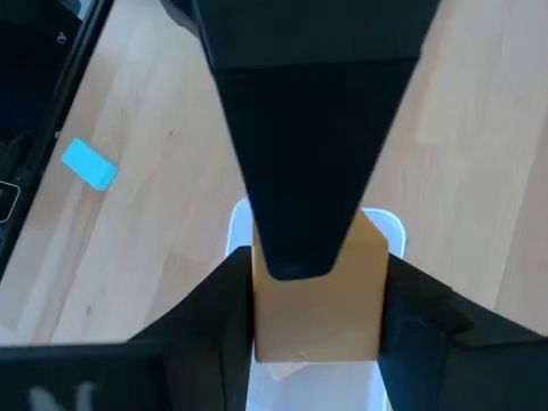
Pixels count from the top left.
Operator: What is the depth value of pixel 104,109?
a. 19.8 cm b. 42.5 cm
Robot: b
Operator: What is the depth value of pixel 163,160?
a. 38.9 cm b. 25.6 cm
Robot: a
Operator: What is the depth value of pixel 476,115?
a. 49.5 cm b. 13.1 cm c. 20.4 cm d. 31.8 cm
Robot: d
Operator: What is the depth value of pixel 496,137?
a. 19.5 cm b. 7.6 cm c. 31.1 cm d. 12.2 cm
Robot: c
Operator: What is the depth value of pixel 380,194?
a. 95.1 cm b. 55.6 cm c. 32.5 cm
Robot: c
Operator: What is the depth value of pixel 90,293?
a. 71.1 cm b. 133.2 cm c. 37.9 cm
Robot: c
